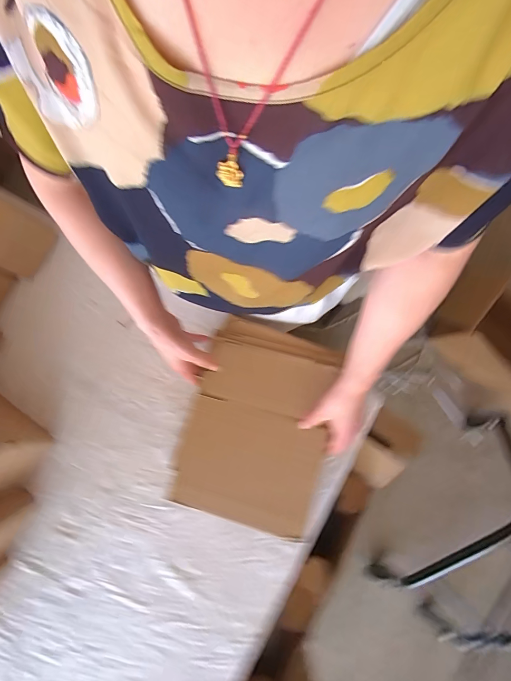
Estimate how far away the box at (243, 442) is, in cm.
65.8
